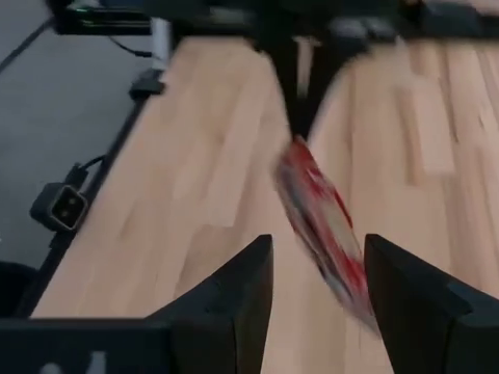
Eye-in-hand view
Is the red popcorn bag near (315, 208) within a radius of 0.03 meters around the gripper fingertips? No
